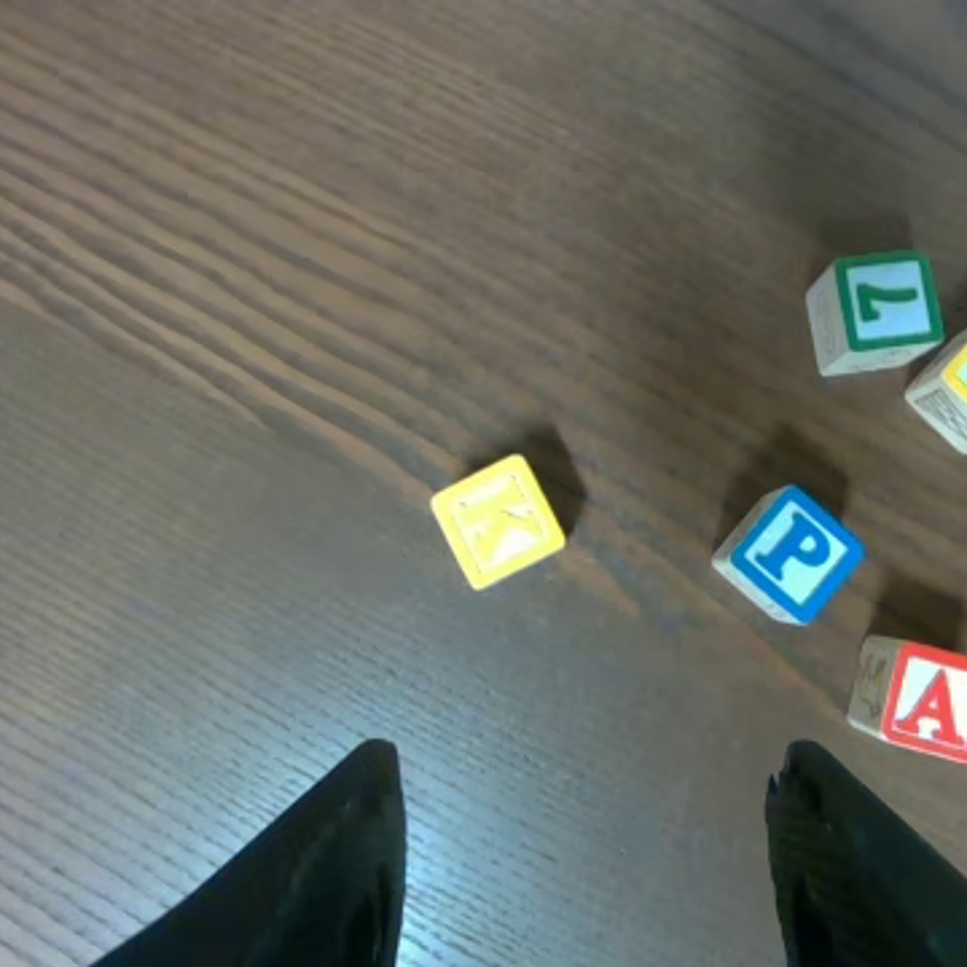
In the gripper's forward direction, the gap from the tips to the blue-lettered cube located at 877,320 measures 18.6 cm.
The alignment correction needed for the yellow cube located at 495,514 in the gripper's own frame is 2.4 cm left and 4.6 cm down.
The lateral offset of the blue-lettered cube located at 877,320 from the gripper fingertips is 8.9 cm right.
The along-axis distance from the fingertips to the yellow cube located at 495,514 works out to 15.1 cm.
